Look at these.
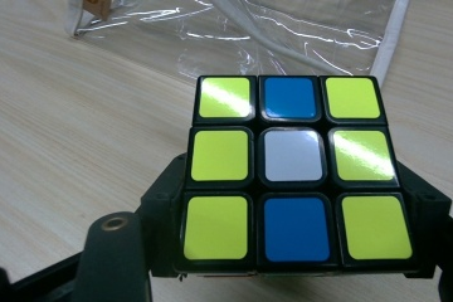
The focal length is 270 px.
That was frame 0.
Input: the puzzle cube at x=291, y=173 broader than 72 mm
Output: no
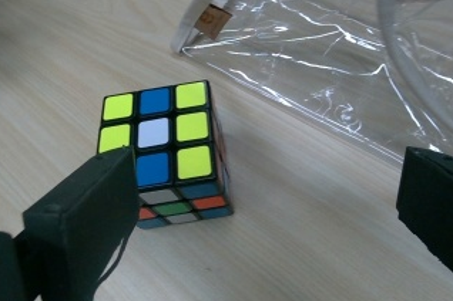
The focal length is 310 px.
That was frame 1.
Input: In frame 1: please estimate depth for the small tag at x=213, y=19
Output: approximately 222 mm
